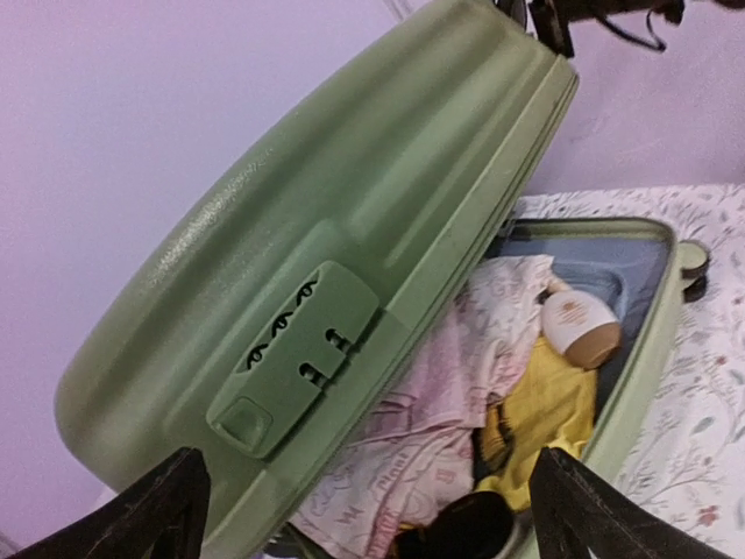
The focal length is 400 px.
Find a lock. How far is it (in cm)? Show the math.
Pixel: (297, 351)
Edges: (259, 334), (326, 383)
Apparent size = sqrt((326 - 259)^2 + (383 - 334)^2) = 83 px
Actual size: about 3.3 cm
Depth = focal length * actual size / apparent size = 400 * 3.3 / 83 = 15.9 cm
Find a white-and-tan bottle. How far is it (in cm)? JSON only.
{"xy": [579, 325], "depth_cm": 30.2}
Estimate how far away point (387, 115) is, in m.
0.19
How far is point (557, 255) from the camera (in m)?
0.41
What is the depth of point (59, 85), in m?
0.40
